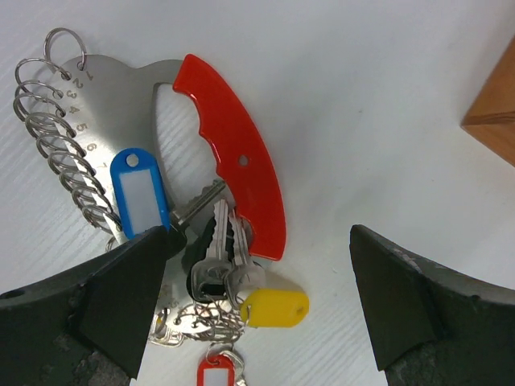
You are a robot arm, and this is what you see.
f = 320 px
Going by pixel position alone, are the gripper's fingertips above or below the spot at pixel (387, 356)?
The gripper's fingertips appear above the spot at pixel (387, 356) in the photo.
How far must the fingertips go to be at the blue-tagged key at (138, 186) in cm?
It measures 6.3 centimetres.
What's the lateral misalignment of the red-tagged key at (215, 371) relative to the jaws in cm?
Approximately 2.5 centimetres left.
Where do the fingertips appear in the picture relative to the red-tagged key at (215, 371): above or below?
In the picture, the fingertips are above the red-tagged key at (215, 371).
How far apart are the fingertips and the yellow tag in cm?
The yellow tag is 4.9 centimetres away.
